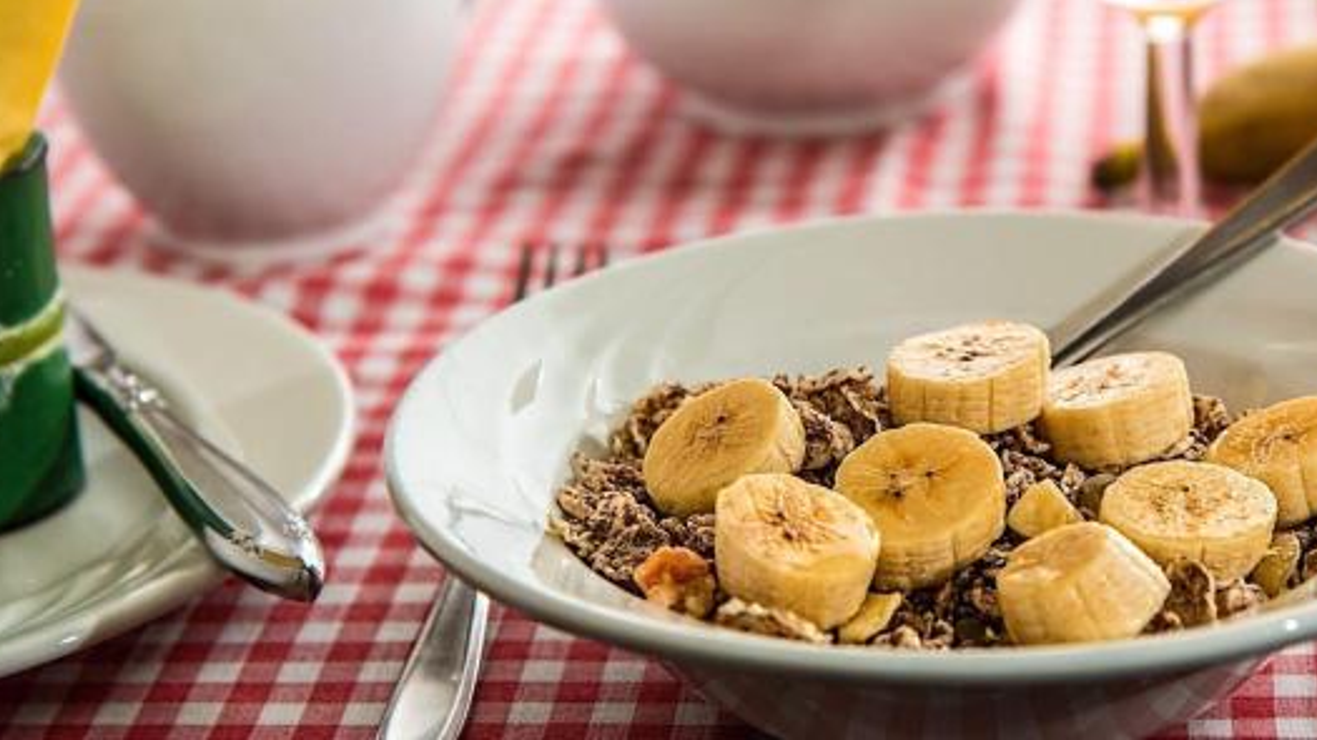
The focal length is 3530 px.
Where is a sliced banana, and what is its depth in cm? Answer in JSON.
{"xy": [1305, 452], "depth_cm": 62.4}
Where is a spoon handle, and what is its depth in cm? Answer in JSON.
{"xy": [1285, 199], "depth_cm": 70.9}
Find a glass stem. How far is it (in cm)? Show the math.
Position in the image: (1170, 119)
Edge pixels: (1167, 16), (1172, 214)
Span in the image = √((1172 - 1167)² + (214 - 16)²) = 198 px
Real span ≈ 4.7 cm
Depth = focal length × real span / span in the image = 3530 × 4.7 / 198 = 83.8 cm
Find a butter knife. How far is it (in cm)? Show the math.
Position in the image: (199, 475)
Edge pixels: (66, 317), (314, 595)
Span in the image = √((314 - 66)² + (595 - 317)²) = 373 px
Real span ≈ 7.2 cm
Depth = focal length × real span / span in the image = 3530 × 7.2 / 373 = 68.1 cm
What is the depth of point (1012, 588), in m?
0.583
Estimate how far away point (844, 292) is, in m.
0.714
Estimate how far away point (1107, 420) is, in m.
0.637
